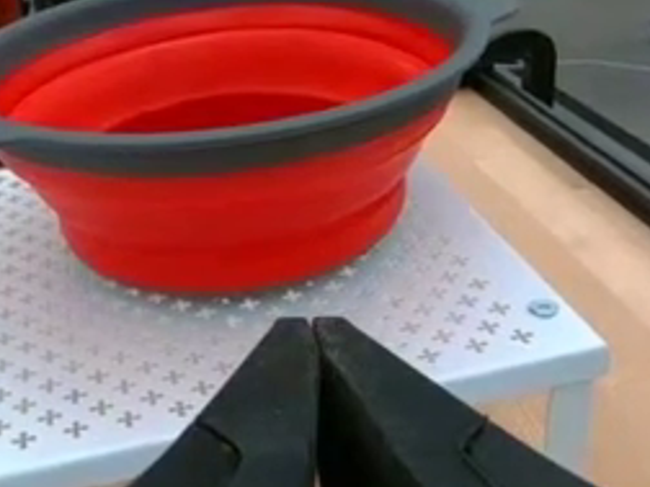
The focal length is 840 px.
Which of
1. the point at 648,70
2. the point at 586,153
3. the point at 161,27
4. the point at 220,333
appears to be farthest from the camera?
the point at 648,70

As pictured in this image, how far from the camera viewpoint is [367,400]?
8.0 centimetres

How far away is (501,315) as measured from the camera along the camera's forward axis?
29.1 cm

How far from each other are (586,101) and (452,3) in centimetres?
270.6

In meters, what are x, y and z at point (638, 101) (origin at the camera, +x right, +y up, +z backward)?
(1.020, 0.471, -2.855)

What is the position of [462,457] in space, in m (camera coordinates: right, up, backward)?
(0.011, -0.017, -0.069)

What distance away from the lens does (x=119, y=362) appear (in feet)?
0.902

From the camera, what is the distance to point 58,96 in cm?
35.4

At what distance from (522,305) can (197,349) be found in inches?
4.40

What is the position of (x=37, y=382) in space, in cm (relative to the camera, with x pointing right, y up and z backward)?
(-9.5, -4.6, -26.7)

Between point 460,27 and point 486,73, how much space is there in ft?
1.712

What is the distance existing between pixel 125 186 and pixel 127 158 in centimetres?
1.5

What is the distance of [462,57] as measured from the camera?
0.900 ft

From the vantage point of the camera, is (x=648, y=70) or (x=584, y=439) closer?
(x=584, y=439)

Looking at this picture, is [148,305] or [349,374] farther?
[148,305]

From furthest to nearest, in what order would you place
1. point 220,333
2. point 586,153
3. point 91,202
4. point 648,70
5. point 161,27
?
point 648,70
point 586,153
point 161,27
point 220,333
point 91,202

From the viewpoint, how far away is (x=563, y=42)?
3.395 metres

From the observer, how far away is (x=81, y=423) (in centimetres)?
25.1

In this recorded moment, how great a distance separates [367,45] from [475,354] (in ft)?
0.542

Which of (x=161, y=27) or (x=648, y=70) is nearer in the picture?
(x=161, y=27)

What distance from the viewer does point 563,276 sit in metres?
0.552

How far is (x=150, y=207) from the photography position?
25.5 cm
